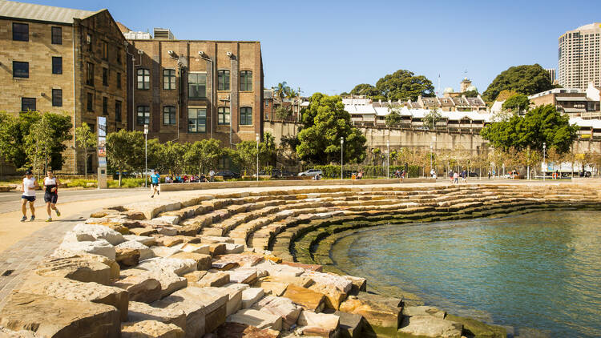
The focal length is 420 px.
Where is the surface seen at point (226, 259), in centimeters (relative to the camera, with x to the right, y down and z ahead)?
(-138, 170, 781)

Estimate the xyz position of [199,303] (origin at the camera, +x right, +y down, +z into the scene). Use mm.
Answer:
(-1169, 1561, 4871)

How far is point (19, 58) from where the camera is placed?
3744 cm

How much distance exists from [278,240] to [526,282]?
22.6ft

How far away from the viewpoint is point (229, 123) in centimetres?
4562

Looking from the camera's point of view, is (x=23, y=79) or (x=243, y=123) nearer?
(x=23, y=79)

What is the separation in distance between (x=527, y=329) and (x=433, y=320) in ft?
8.16

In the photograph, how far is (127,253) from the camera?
6438mm

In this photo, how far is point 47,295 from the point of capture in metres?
3.71

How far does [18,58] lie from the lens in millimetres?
37406

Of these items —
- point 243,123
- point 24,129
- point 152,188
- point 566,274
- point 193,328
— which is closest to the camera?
point 193,328

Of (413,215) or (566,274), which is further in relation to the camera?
(413,215)

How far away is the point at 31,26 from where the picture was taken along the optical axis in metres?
37.6

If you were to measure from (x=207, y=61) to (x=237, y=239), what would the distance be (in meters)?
37.8

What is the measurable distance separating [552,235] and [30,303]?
18856 millimetres

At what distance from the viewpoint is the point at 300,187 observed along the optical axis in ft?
83.2

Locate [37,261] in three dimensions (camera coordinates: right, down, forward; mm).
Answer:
(-4308, 1515, 6855)

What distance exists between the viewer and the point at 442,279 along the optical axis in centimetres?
1037

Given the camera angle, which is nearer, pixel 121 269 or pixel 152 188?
pixel 121 269

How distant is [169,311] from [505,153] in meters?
62.7

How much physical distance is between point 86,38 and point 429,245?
37143mm

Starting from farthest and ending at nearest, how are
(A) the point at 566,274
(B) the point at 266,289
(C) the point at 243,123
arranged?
(C) the point at 243,123 → (A) the point at 566,274 → (B) the point at 266,289

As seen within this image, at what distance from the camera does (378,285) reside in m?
9.74
